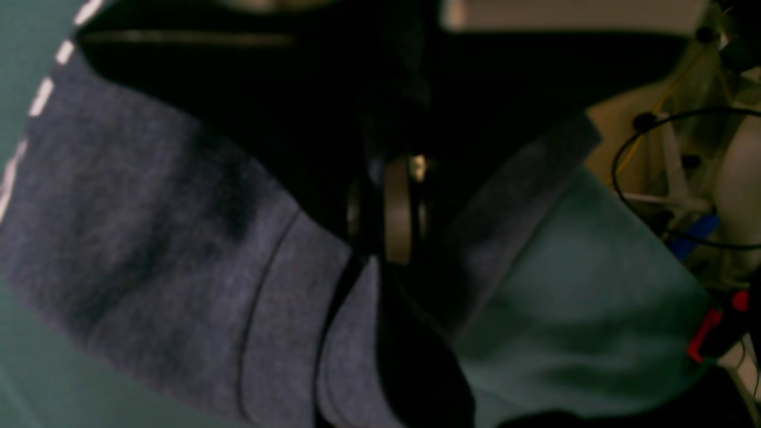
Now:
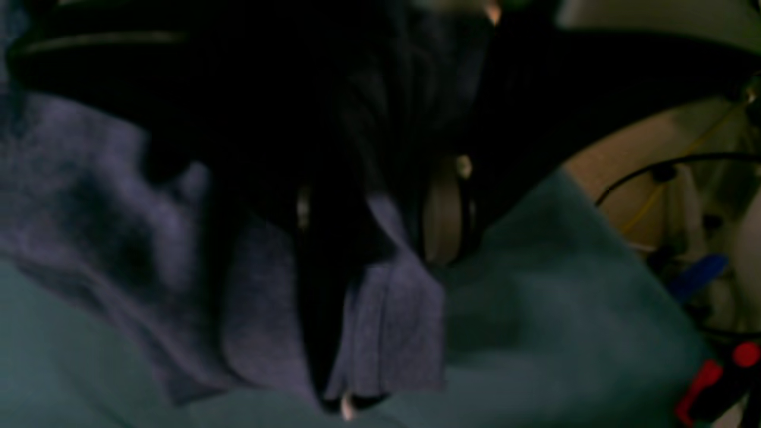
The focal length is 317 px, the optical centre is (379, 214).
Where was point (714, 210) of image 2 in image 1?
[692, 150]
